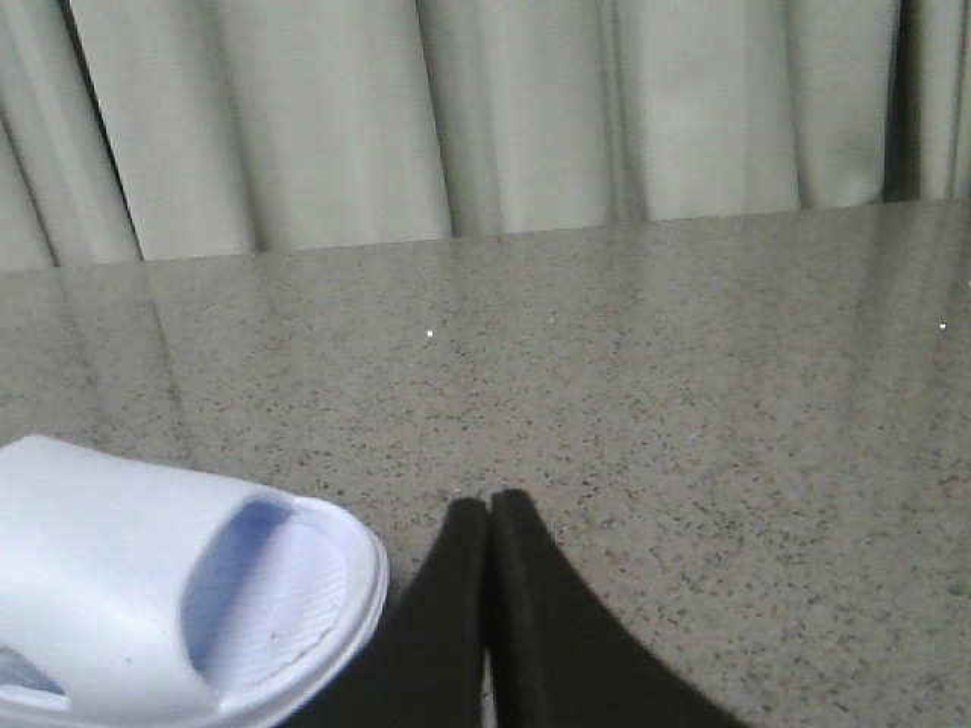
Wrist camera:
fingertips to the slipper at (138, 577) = 127mm.
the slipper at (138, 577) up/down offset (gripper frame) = Down by 55mm.
